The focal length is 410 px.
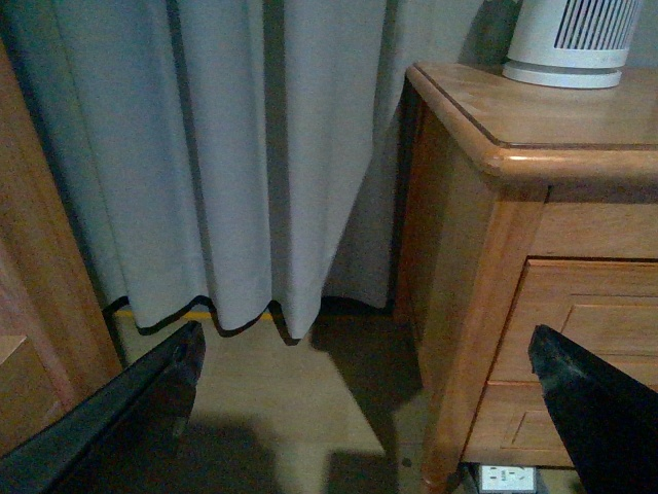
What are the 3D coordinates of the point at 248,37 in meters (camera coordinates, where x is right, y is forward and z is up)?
(-0.109, 0.552, 0.291)

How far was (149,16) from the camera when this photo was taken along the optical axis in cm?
55.3

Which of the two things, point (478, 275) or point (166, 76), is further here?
point (166, 76)

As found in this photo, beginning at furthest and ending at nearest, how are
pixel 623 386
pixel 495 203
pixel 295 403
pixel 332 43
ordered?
pixel 295 403
pixel 332 43
pixel 495 203
pixel 623 386

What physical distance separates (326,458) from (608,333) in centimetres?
42.7

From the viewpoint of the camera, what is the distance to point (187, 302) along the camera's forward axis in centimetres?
84.0

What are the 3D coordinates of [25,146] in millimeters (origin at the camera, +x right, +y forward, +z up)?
(-306, 410, 107)

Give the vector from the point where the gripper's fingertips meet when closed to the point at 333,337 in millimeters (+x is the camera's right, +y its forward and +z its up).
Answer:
(1, 724, -147)

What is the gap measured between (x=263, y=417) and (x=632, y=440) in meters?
0.67

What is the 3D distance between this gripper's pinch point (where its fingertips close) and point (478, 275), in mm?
264

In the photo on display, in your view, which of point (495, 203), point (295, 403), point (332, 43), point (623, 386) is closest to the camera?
point (623, 386)

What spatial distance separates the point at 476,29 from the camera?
23.24 inches

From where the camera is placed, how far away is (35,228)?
0.41 m

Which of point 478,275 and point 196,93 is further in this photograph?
point 196,93

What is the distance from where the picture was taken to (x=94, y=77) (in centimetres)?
54.2

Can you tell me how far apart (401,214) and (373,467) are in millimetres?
420

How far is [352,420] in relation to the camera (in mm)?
672

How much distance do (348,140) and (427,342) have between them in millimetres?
333

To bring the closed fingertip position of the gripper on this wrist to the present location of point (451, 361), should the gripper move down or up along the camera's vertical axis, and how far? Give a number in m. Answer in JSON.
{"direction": "down", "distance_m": 0.086}

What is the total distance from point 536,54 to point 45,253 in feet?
1.98

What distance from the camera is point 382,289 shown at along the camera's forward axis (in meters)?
0.82

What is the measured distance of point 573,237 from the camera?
1.050 feet

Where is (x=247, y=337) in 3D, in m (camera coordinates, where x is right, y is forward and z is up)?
(-0.162, 0.819, -0.168)

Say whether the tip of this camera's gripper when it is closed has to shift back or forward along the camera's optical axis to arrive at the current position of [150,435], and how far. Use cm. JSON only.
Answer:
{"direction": "back", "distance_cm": 2.4}

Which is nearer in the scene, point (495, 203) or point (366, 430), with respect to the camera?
point (495, 203)

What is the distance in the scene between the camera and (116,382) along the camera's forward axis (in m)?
0.08

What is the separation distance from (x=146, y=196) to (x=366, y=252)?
39.6 centimetres
